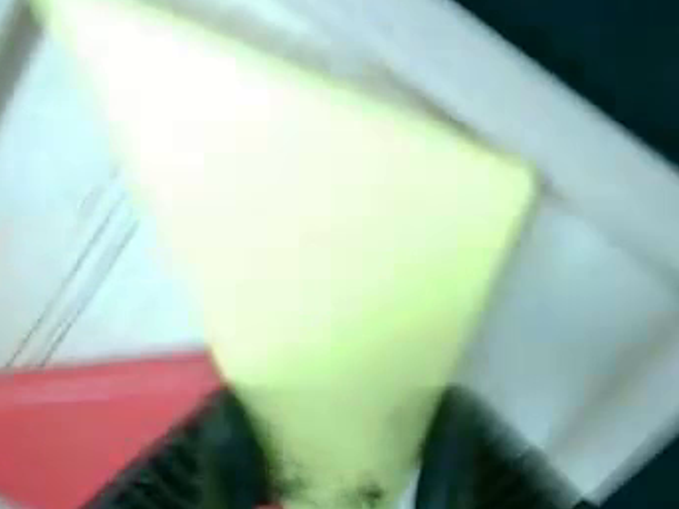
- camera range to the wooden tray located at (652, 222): 13 cm
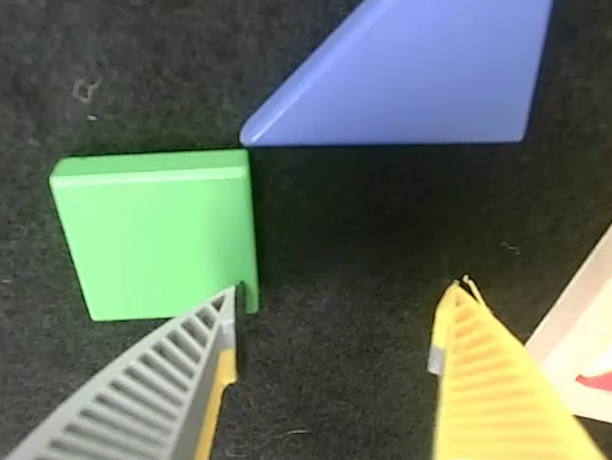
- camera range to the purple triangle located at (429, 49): 9 cm
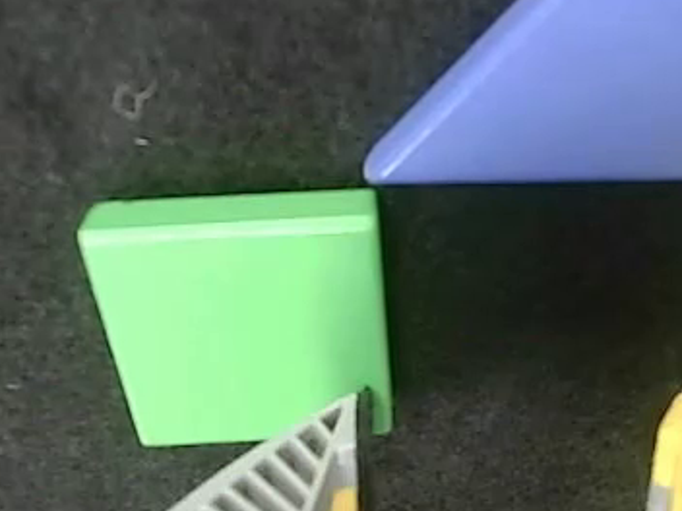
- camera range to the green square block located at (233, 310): 11 cm
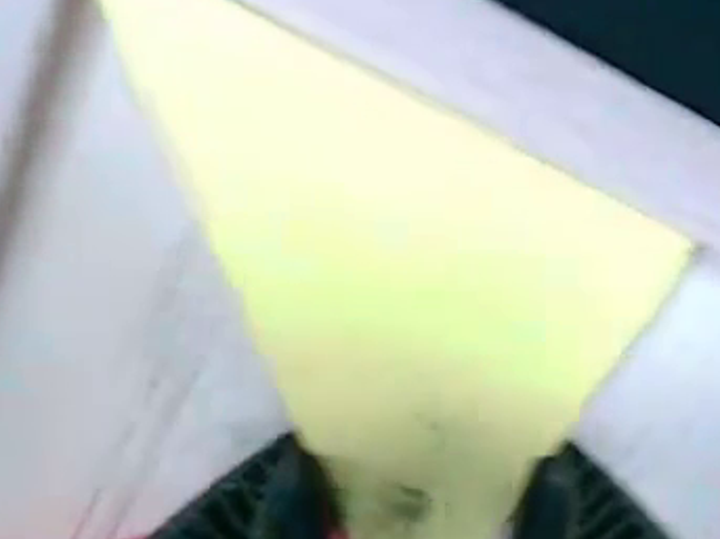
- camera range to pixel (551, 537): 11 cm
